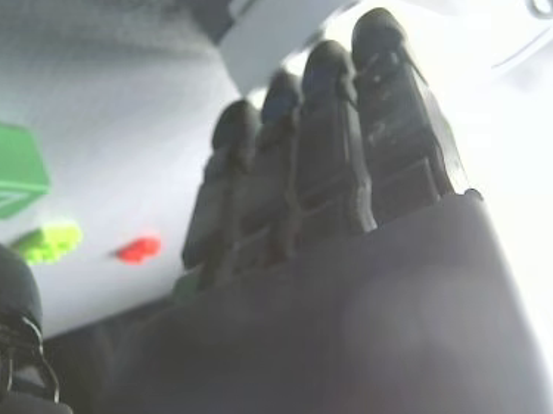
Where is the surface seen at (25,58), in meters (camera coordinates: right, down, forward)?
(-0.085, -0.051, 0.155)

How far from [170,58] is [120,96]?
0.094 ft

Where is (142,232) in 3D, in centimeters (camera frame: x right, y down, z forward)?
(-11.4, 2.1, 39.8)

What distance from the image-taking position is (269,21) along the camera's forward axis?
179 mm

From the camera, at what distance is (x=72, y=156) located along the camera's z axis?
9.08 inches

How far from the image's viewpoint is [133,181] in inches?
11.51

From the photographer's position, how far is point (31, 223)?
0.910 ft

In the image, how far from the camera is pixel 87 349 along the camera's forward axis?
0.765 meters

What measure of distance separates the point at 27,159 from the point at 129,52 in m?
0.059

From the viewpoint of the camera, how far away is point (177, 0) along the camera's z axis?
0.165 m

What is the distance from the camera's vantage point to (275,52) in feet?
0.588

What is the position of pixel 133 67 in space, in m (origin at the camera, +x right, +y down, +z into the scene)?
(-0.058, -0.057, 0.188)

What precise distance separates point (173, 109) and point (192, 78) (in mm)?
24

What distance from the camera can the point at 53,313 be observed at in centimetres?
52.1

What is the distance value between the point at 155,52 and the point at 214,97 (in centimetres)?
5.9

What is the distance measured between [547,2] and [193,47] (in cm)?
21.7

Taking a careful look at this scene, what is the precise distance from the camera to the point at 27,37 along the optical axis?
0.146 m
